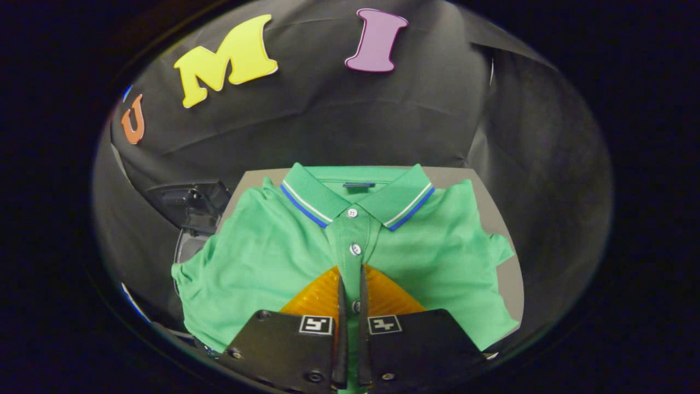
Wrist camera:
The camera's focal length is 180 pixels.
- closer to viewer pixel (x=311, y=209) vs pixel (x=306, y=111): Pixel (x=311, y=209)
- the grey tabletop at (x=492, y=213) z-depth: 0.189 m
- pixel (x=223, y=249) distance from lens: 0.148 m
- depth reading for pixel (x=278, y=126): 0.479 m
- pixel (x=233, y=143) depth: 0.479 m
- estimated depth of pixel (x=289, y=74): 0.339 m
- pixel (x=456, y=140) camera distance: 0.514 m
